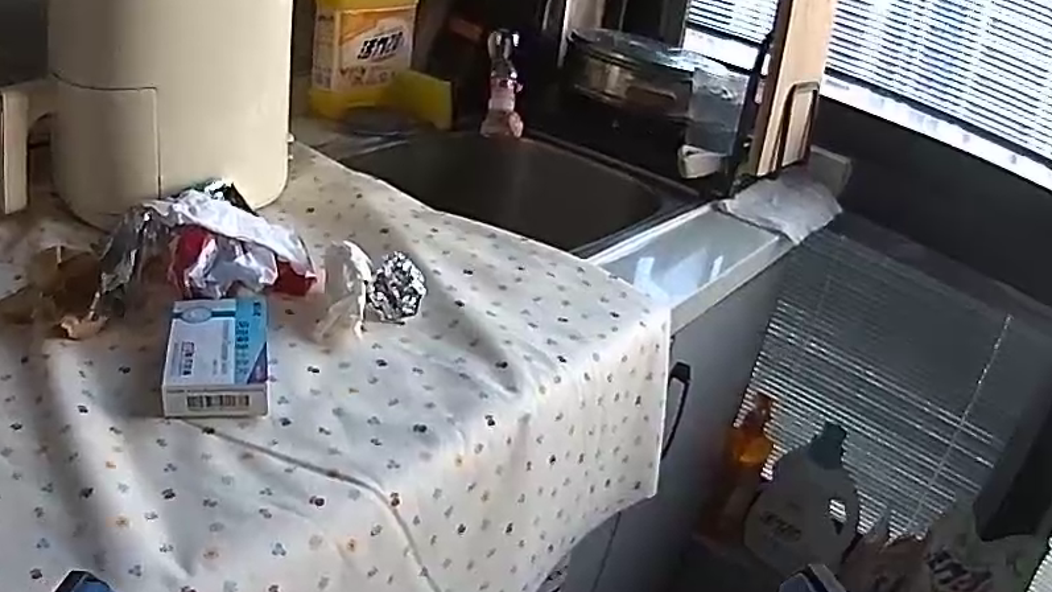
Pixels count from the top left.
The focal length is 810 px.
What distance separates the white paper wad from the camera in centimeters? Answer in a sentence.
By my estimate, the white paper wad is 56.0cm from the camera.
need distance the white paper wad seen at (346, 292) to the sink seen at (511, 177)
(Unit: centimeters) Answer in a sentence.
distance from the white paper wad to the sink is roughly 51.9cm
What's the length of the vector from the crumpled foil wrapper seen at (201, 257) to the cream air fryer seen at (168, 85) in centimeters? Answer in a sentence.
Taking depth into account, the crumpled foil wrapper and the cream air fryer are 18.4cm apart.
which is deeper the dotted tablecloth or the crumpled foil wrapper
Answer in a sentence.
In this photo, of the dotted tablecloth and the crumpled foil wrapper, the more distant one is the crumpled foil wrapper.
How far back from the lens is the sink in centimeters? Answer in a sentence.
The camera sees the sink at a depth of 102.2cm.
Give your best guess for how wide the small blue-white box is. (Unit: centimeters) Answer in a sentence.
A gripper closing on the small blue-white box needs an opening of about 6.5cm.
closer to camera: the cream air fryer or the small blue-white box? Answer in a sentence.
Of the cream air fryer and the small blue-white box, the shallower in depth is the small blue-white box.
